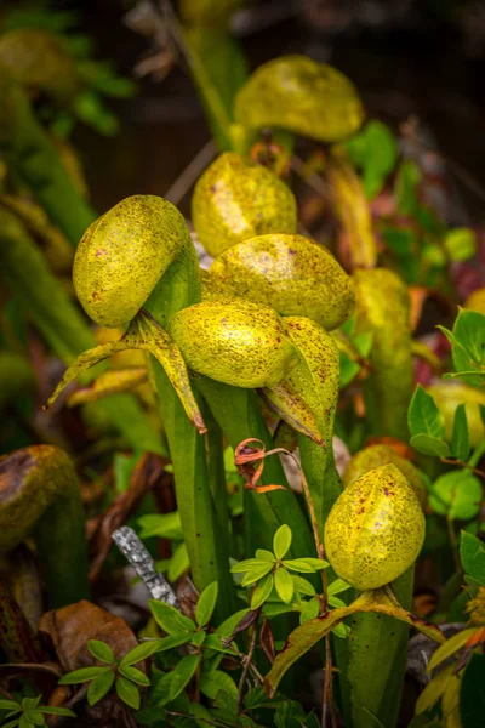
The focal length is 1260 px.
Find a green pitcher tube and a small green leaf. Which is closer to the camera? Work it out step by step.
Green pitcher tube: at (386, 350), depth ≈ 92.1 cm
Small green leaf: at (461, 434), depth ≈ 79.3 cm
Comparison: 79.3 < 92.1
Answer: small green leaf
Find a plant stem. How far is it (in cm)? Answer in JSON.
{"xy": [189, 442], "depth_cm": 73.2}
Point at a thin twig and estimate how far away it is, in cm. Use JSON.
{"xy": [246, 665], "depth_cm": 71.1}
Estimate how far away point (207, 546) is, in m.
0.77
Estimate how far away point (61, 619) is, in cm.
80.8
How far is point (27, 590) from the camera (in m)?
0.83
